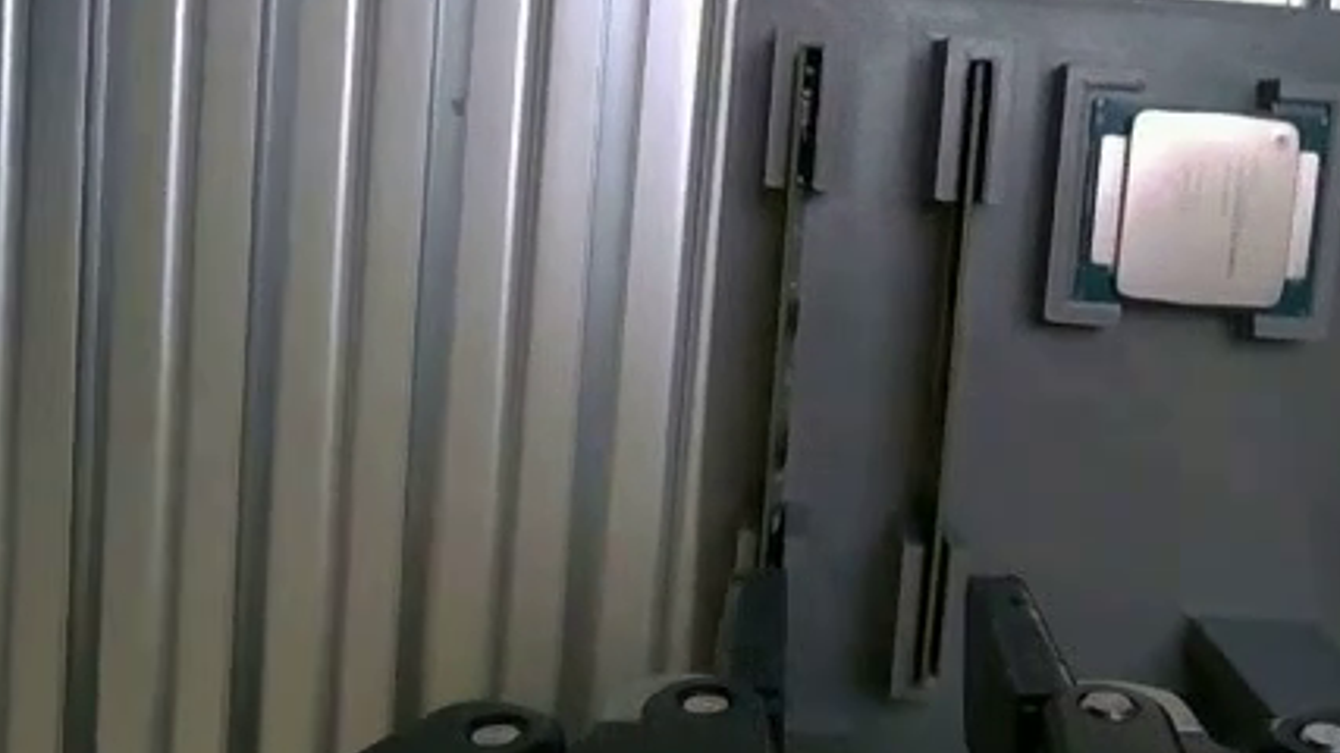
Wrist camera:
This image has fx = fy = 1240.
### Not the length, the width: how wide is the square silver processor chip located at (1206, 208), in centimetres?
3.9 cm.

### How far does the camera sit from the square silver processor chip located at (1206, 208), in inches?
10.7 in.

